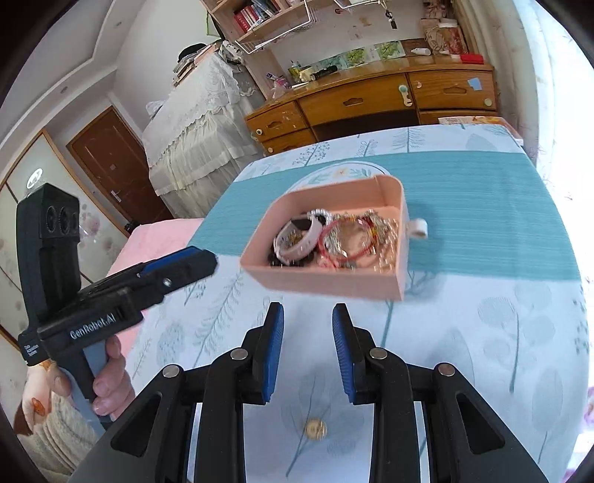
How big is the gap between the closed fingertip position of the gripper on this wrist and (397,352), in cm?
9.0

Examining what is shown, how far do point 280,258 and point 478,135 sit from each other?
39.9cm

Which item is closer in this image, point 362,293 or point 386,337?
point 386,337

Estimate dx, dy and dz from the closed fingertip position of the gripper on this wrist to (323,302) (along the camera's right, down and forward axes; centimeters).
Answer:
(1.6, 1.2, 9.6)

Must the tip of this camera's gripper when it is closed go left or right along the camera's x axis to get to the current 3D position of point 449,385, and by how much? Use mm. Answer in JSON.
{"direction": "right", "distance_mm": 47}

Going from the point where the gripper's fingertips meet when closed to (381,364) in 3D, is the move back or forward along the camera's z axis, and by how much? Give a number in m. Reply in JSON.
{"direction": "back", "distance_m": 0.057}

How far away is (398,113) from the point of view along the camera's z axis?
0.727m

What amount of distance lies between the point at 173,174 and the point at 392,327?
195.9 cm

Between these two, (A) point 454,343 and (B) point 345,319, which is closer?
(B) point 345,319

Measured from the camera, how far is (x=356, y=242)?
0.251 metres

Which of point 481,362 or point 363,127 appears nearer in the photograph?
point 481,362

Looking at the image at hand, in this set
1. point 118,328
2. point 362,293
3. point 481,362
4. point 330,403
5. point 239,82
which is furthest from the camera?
point 239,82

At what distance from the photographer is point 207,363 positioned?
9.37 inches

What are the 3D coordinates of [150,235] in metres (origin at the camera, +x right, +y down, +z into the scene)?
(-0.967, -0.119, 1.168)

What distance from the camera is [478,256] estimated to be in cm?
17.4

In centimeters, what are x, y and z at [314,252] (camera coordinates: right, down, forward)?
(0.9, -0.3, 26.0)

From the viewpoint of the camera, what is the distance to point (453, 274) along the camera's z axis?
0.178 meters

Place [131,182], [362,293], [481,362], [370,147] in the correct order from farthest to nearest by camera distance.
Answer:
[131,182], [370,147], [362,293], [481,362]

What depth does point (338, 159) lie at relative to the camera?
39.9 centimetres

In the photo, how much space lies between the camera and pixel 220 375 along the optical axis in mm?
66

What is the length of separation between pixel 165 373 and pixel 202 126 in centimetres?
149.1

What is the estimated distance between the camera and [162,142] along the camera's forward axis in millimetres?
1502

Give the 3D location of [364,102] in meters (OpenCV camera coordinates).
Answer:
(0.234, -0.611, 0.748)

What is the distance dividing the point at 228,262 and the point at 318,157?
10.88 inches

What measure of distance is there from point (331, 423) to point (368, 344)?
115 millimetres

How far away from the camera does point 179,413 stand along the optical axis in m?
0.053

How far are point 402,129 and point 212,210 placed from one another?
1.556 feet
